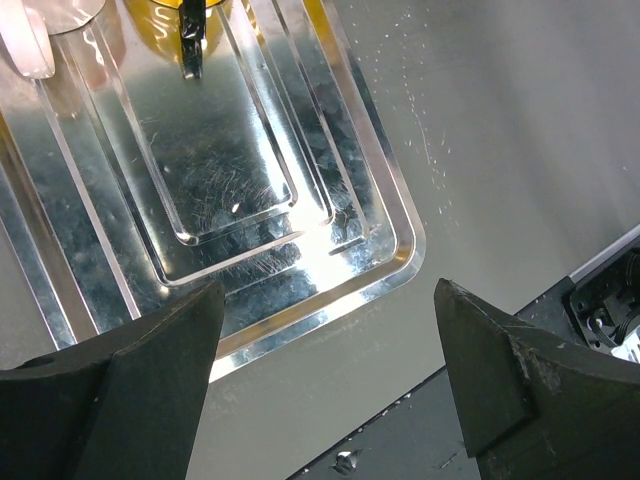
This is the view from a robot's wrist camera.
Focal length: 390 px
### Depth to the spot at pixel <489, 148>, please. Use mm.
359 mm

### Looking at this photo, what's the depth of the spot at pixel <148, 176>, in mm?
254 mm

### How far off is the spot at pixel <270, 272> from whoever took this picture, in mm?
276 mm

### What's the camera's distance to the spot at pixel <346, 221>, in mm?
300 mm

